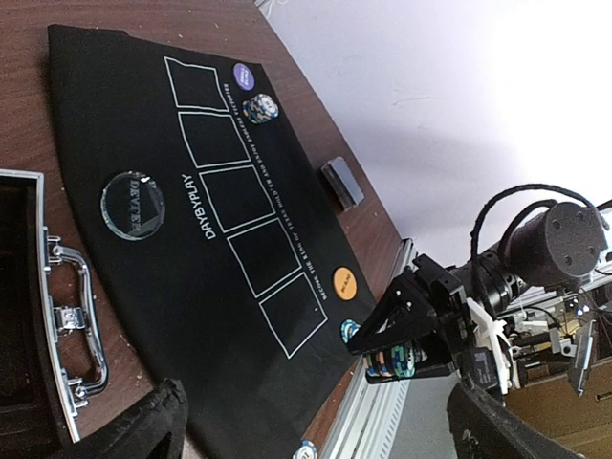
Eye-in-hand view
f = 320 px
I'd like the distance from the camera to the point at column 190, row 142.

The camera is 32.8 cm from the point at column 190, row 142.

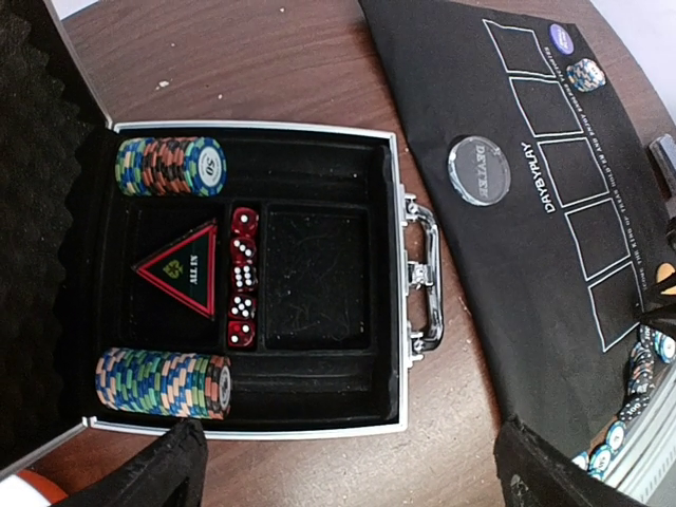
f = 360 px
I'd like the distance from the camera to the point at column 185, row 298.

The camera is 21.6 cm from the point at column 185, row 298.

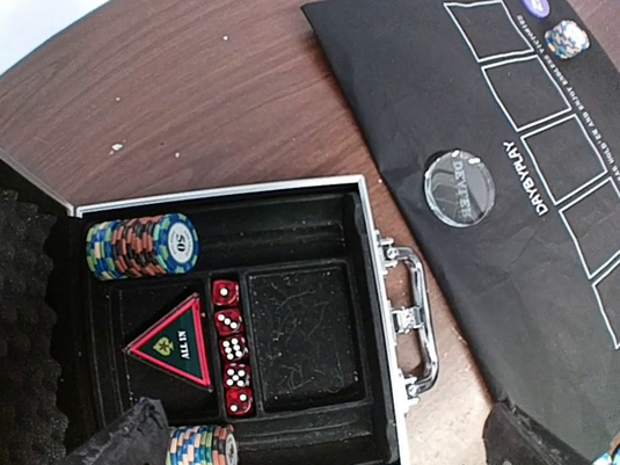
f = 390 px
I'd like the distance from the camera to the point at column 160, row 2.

The camera is 32.9 cm from the point at column 160, row 2.

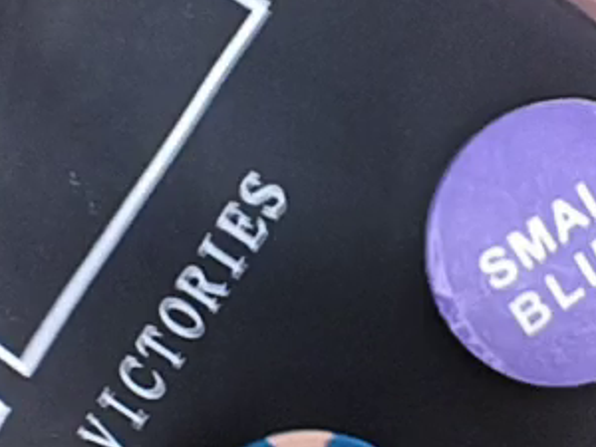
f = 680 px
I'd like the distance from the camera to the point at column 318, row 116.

The camera is 10.7 cm from the point at column 318, row 116.

